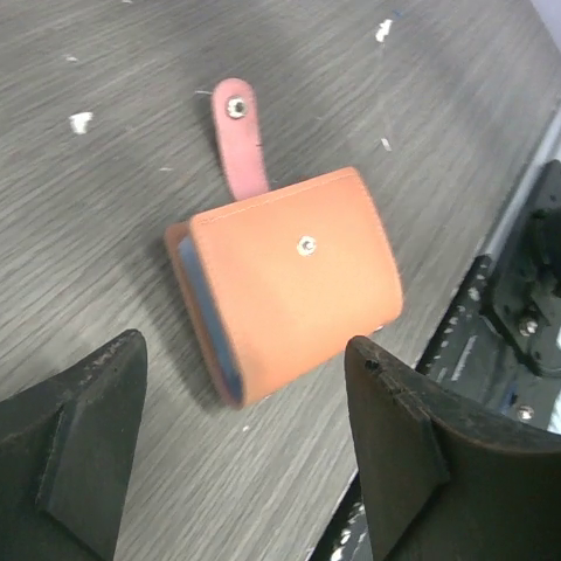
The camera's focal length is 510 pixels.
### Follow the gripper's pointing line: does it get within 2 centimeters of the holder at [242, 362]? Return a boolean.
false

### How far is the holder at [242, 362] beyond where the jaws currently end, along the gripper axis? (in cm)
About 1.2 centimeters along the axis.

